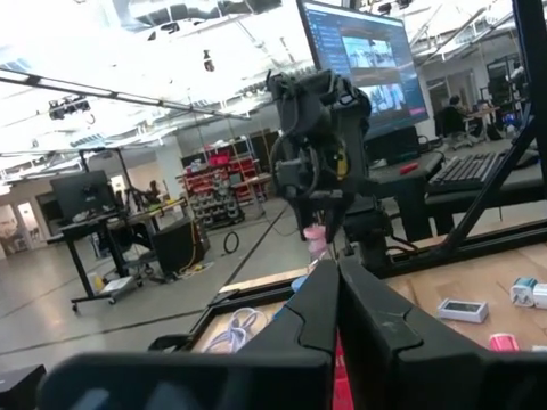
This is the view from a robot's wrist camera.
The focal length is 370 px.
* **the point at 532,236/the point at 152,129 closer to camera:** The point at 532,236.
* **dist the point at 76,133 to the point at 209,115:** 1.78 m.
* **the point at 219,63 z distance from camera:** 5.03 m.
* **viewer distance to the point at 105,263:** 4.80 m.
* **camera range to the point at 209,115:** 5.28 m.
* **the point at 76,133 depth (from camera):** 5.20 m.
* **the point at 37,42 distance from viewpoint:** 3.61 m.
* **straight-line distance the point at 219,63 to the point at 105,263:** 2.99 m.
